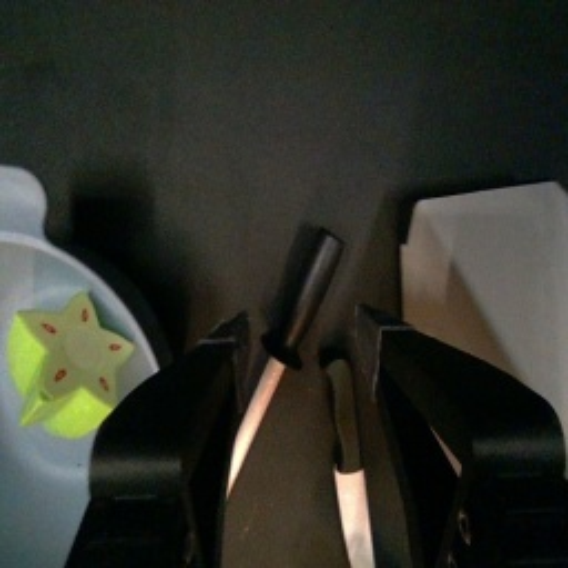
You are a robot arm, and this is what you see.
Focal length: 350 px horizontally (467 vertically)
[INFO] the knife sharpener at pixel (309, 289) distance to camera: 7.0 inches
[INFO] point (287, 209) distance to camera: 7.1 inches
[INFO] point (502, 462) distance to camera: 2.8 inches
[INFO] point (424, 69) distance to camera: 6.9 inches
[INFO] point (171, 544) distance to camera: 2.6 inches
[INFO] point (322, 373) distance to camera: 7.6 inches
